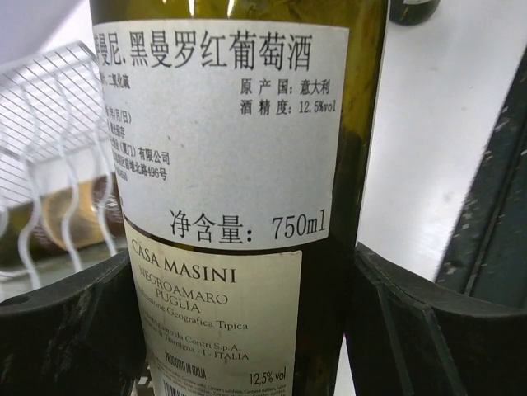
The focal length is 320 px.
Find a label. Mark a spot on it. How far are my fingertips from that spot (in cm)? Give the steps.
Where the fingertips would meet: pixel (251, 242), depth ≈ 14.9 cm
Label: pixel (224, 107), depth ≈ 6.0 cm
Forward = object depth − fingertip depth = 6.0 − 14.9 = -8.9 cm
Right of the fingertips ≈ -0.1 cm
Down from the fingertips ≈ -3.6 cm
Straight-line distance = √(forward² + right² + down²) = √((-8.9)² + (-0.1)² + (-3.6)²) = 9.6 cm
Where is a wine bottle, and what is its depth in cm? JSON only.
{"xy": [46, 243], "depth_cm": 34.0}
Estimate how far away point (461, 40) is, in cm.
41.2
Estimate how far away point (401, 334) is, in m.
0.081
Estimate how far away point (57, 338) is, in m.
0.071
